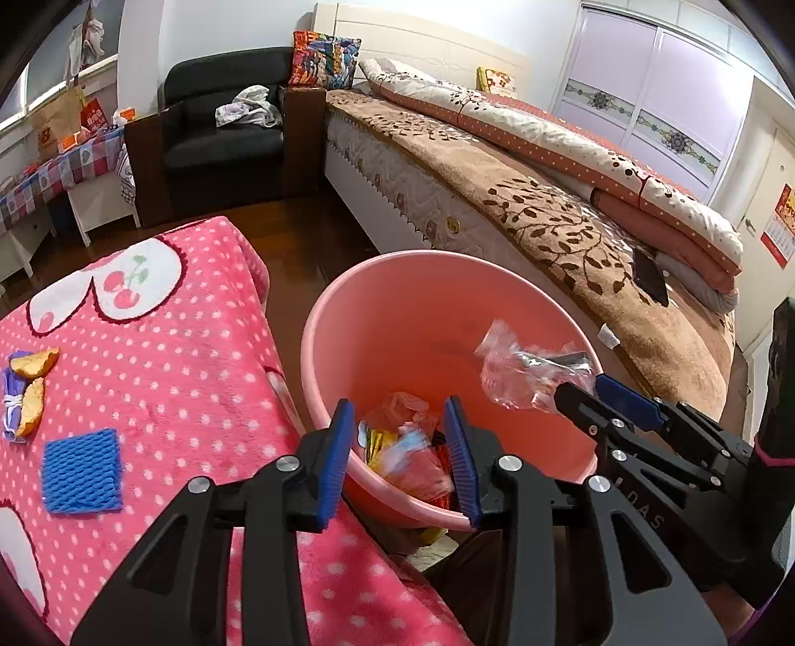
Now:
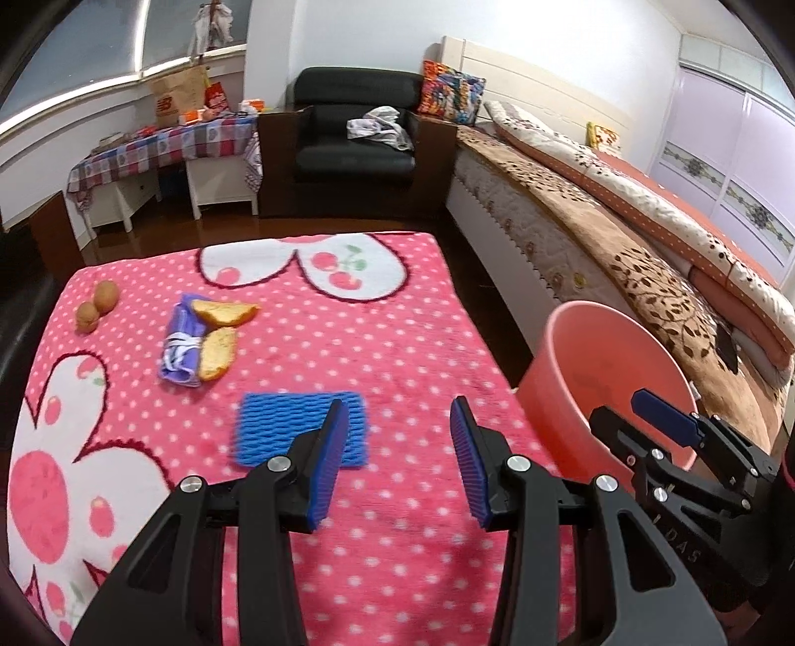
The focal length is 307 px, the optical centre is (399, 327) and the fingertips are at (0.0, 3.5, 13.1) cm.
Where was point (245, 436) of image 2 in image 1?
[45, 485]
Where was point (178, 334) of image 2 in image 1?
[6, 396]
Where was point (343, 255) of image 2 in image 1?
[130, 269]
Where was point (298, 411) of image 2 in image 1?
[72, 456]
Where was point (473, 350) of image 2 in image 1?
[227, 354]
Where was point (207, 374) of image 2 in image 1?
[24, 430]
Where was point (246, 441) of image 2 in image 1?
[47, 489]
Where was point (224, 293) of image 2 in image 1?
[42, 341]
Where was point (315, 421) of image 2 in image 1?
[80, 465]
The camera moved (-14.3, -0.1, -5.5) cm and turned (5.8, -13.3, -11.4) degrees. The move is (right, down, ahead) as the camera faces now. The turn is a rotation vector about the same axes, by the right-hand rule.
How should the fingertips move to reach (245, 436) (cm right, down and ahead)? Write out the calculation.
Match in image 1: (45, 485)
Lens distortion: too large to triangulate
Estimated depth ≈ 17.6 cm
Right of the camera ≈ -10.2 cm
Down from the camera ≈ 7.2 cm
Offset = (right, down, depth) - fingertips = (-10.2, 7.2, 17.6) - (0.0, 3.5, 13.1) = (-10.2, 3.7, 4.5) cm
Between the fingers? no
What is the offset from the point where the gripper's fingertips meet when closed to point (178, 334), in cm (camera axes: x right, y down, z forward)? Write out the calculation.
Match in image 1: (6, 396)
Lens distortion: too large to triangulate
Estimated depth ≈ 20.7 cm
Right of the camera ≈ -18.4 cm
Down from the camera ≈ 0.5 cm
Offset = (right, down, depth) - fingertips = (-18.4, 0.5, 20.7) - (0.0, 3.5, 13.1) = (-18.4, -3.0, 7.6) cm
Between the fingers? no
